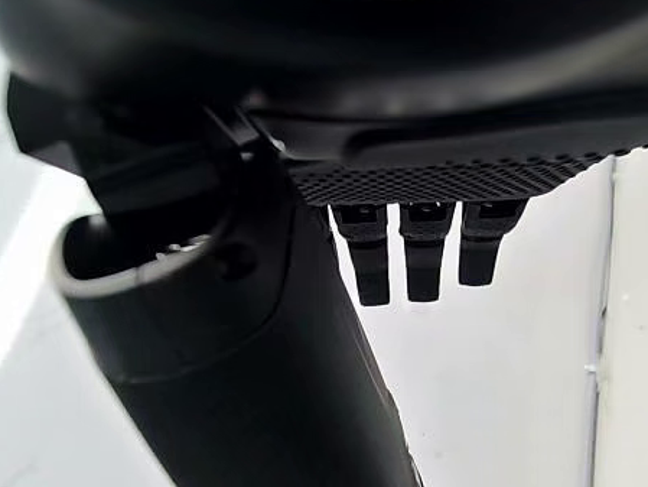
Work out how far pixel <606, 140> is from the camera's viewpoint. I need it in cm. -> approximately 5.9 cm
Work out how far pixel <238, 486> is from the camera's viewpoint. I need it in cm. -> approximately 6.5 cm
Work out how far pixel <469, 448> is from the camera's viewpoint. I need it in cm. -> approximately 38.5 cm
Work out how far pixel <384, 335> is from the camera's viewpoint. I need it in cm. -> approximately 46.4 cm
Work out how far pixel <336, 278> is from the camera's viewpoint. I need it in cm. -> approximately 7.2 cm
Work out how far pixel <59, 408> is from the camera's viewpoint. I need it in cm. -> approximately 44.6 cm
